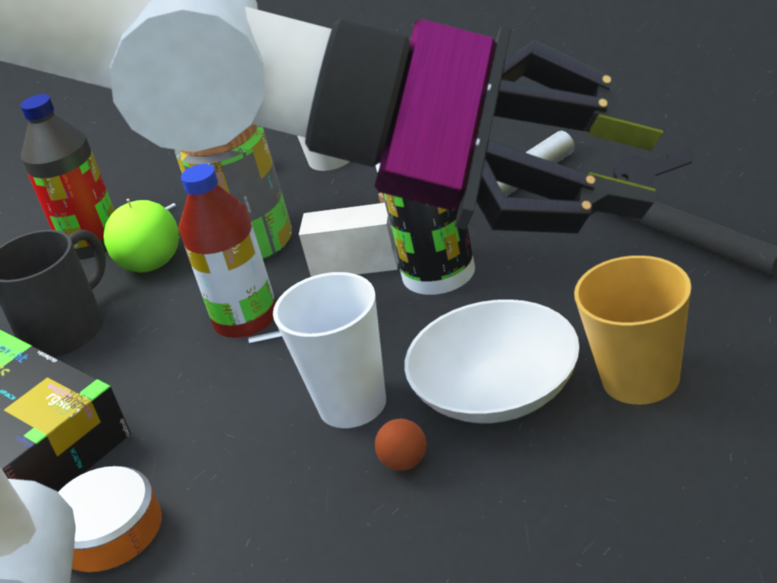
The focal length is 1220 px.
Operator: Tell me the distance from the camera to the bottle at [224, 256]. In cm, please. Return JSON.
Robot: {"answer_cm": 108.4}
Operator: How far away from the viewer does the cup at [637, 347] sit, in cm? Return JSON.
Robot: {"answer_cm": 91.4}
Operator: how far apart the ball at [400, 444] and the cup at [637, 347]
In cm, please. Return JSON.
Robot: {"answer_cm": 19.2}
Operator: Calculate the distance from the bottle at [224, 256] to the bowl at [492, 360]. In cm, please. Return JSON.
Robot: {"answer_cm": 25.5}
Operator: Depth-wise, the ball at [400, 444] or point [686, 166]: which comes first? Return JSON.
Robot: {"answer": "ball at [400, 444]"}
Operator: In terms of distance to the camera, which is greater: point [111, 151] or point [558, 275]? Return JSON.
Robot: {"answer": "point [111, 151]"}
